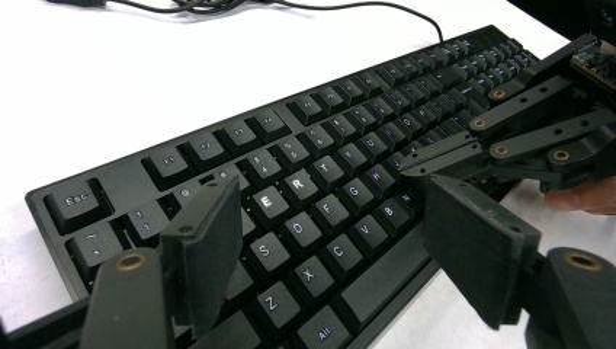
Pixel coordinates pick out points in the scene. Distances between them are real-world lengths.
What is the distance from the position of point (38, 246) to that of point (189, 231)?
0.106 meters

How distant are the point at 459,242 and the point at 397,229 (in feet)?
0.252

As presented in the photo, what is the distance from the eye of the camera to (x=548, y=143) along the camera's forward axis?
0.462ft

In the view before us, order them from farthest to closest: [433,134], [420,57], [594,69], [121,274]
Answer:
[420,57], [433,134], [594,69], [121,274]

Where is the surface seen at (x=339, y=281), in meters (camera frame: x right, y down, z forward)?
(0.014, 0.047, 0.140)

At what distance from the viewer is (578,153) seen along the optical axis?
133 millimetres

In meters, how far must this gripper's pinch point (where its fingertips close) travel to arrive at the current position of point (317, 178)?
0.051

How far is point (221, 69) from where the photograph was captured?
0.725ft

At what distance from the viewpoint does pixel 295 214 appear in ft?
0.499

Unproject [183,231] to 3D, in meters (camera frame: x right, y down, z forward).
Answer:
(-0.028, 0.013, 0.070)

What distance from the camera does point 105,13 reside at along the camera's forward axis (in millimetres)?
222

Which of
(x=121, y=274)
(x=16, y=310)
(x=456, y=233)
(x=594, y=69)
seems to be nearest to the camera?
(x=121, y=274)

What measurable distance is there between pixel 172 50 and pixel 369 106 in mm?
142

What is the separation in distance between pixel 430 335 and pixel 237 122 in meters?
0.144

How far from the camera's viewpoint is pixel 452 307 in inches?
6.47

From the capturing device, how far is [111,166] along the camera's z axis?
138mm

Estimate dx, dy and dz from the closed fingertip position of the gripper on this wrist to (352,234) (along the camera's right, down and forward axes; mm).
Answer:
(12, 21, 38)

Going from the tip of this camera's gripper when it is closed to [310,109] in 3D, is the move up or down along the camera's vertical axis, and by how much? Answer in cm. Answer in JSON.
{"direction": "up", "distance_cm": 4.6}

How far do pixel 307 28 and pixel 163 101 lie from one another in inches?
5.97

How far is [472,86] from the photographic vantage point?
10.10 inches

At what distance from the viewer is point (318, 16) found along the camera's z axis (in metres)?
0.297

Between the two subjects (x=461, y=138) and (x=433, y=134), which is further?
(x=433, y=134)

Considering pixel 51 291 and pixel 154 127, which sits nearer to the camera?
pixel 51 291

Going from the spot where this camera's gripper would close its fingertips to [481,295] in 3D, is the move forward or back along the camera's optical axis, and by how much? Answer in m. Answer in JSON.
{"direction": "back", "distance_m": 0.037}

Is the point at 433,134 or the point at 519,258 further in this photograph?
the point at 433,134

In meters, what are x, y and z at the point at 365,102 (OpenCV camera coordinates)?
(0.038, -0.048, 0.211)

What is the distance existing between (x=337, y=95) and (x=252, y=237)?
4.28 inches
